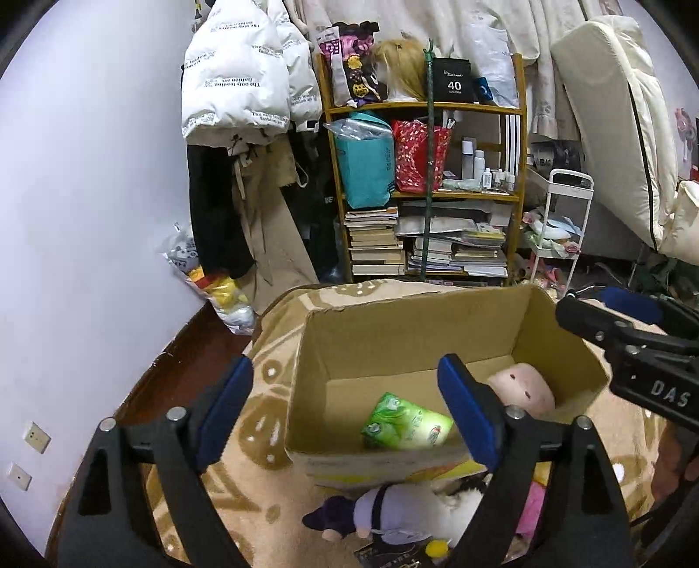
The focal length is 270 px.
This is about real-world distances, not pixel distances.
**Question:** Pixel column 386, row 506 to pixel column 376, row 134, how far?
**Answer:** The straight-line distance between pixel column 386, row 506 and pixel column 376, row 134 is 87.2 centimeters.

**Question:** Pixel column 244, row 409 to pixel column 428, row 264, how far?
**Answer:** The straight-line distance between pixel column 244, row 409 and pixel column 428, row 264 is 88.7 centimeters.

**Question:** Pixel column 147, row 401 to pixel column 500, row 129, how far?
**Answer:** The straight-line distance between pixel column 147, row 401 and pixel column 500, row 129 is 177.8 centimeters.

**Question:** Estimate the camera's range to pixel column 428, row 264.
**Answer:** Along the camera's viewing axis, pixel column 428, row 264 is 101.9 centimeters out.

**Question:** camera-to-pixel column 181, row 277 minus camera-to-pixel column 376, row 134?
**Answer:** Seen from the camera, pixel column 181, row 277 lies further off than pixel column 376, row 134 by about 18.0 centimeters.

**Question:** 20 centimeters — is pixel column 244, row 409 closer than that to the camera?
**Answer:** nope

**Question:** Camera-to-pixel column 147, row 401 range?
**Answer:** Seen from the camera, pixel column 147, row 401 lies at a depth of 74.4 centimeters.

